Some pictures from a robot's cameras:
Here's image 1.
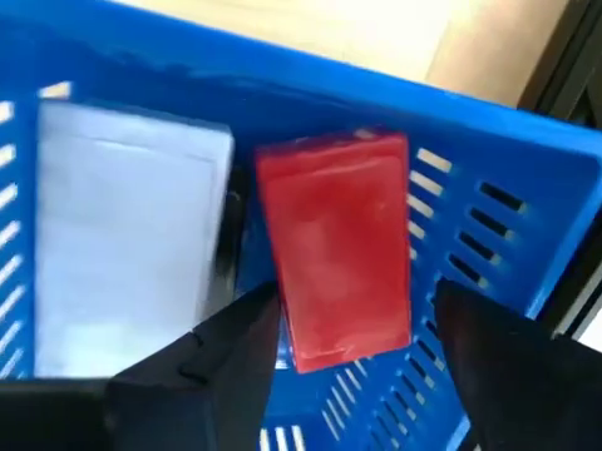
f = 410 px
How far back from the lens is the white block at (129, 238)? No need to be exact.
Approximately 98 millimetres.
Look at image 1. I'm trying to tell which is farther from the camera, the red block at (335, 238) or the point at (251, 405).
The red block at (335, 238).
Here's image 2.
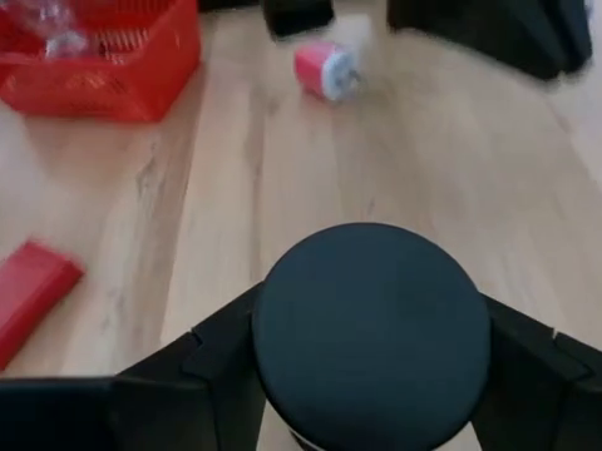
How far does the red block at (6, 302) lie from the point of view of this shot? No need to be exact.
Approximately 199 millimetres.
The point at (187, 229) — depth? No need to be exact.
Approximately 233 millimetres.
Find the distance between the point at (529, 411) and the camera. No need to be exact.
Approximately 65 millimetres.
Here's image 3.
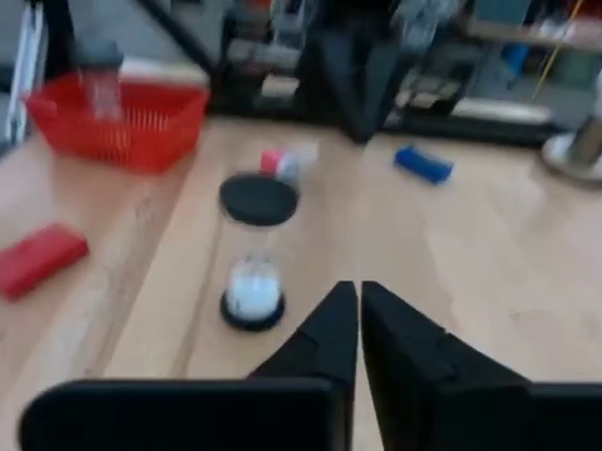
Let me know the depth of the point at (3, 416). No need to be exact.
Approximately 219 millimetres.
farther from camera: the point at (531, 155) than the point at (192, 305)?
Yes.
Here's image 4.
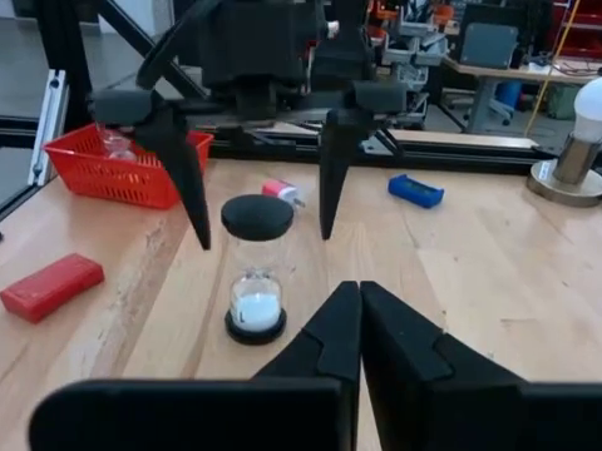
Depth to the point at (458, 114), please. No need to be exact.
Approximately 3508 millimetres.
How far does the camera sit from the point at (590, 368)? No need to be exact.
Approximately 287 millimetres.
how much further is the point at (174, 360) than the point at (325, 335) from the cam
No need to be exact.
Approximately 207 millimetres.
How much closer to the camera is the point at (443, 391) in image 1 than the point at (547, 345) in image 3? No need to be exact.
169 millimetres.
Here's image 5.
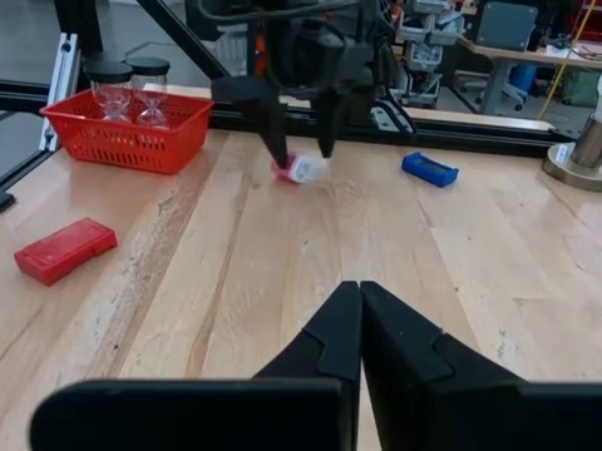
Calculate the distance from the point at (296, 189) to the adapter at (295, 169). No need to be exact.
Approximately 28 millimetres.
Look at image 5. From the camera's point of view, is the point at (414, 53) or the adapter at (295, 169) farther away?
The point at (414, 53).
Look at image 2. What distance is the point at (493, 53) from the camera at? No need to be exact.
Approximately 148 millimetres.
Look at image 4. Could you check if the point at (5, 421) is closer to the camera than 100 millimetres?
No.
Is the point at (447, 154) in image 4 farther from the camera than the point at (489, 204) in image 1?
Yes.
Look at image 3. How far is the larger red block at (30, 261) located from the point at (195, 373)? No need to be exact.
Approximately 144 millimetres.
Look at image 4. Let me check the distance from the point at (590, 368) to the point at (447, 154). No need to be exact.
Approximately 382 millimetres.
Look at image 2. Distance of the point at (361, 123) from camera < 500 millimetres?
Yes.
